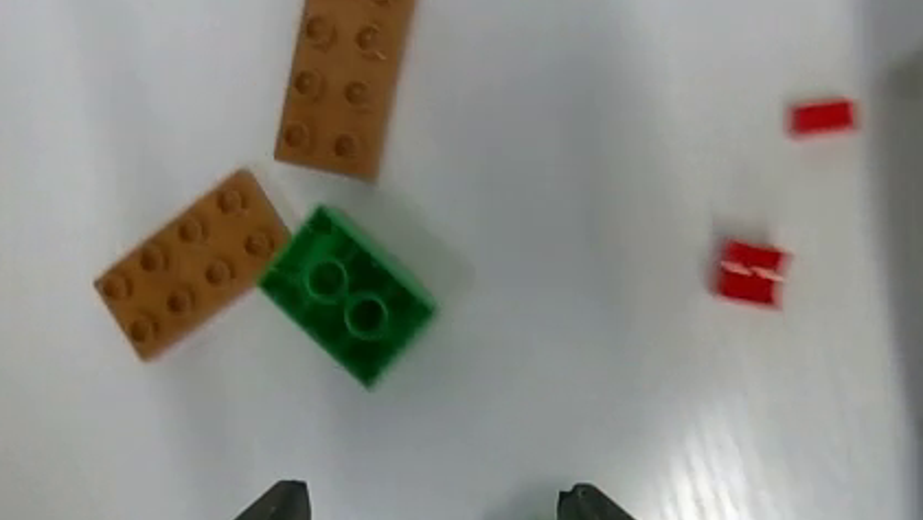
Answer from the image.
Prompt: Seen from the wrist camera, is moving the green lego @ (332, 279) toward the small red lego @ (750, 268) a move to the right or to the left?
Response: right

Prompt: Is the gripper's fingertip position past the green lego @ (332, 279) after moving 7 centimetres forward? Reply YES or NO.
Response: NO

